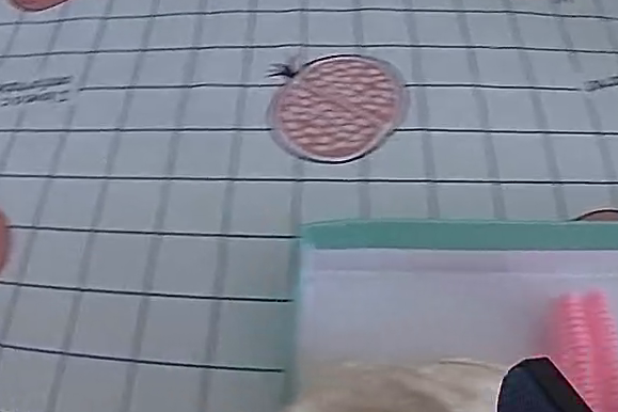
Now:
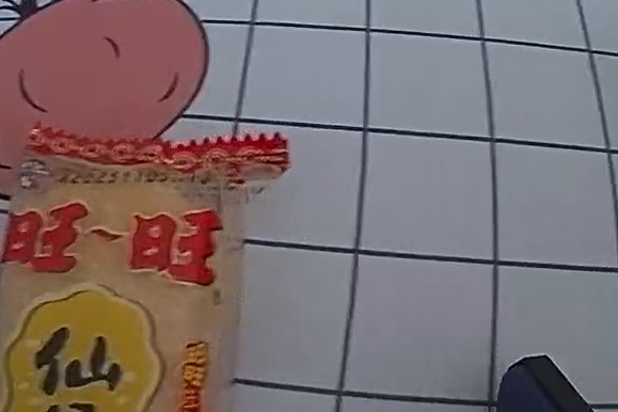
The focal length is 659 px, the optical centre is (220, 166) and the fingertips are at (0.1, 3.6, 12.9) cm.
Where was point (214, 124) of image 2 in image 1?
[6, 288]
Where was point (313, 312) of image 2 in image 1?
[34, 384]
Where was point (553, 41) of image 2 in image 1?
[201, 230]
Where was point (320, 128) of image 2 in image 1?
[57, 289]
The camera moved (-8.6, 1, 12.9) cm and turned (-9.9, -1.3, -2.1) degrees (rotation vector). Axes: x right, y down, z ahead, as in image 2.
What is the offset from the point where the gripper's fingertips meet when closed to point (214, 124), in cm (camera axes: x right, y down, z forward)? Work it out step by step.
Same point in image 1: (6, 288)
Lens distortion: too large to triangulate
Depth by eye ≈ 15.2 cm
Right of the camera = (x - centre x) * depth / focal length = (214 - 220) * 15.2 / 659 = -0.1 cm
Down from the camera = (y - centre y) * depth / focal length = (124 - 166) * 15.2 / 659 = -1.0 cm
From the fingertips = (right, down, depth) - fingertips = (-0.1, -1.0, 15.2) - (0.1, 3.6, 12.9) = (-0.2, -4.6, 2.3) cm
Between the fingers? no
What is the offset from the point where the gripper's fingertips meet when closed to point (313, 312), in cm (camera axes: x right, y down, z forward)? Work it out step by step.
Same point in image 1: (34, 384)
Lens distortion: too large to triangulate
Depth by eye ≈ 12.7 cm
Right of the camera = (x - centre x) * depth / focal length = (313 - 220) * 12.7 / 659 = 1.8 cm
Down from the camera = (y - centre y) * depth / focal length = (312 - 166) * 12.7 / 659 = 2.8 cm
From the fingertips = (right, down, depth) - fingertips = (1.8, 2.8, 12.7) - (0.1, 3.6, 12.9) = (1.7, -0.8, -0.2) cm
Between the fingers? yes
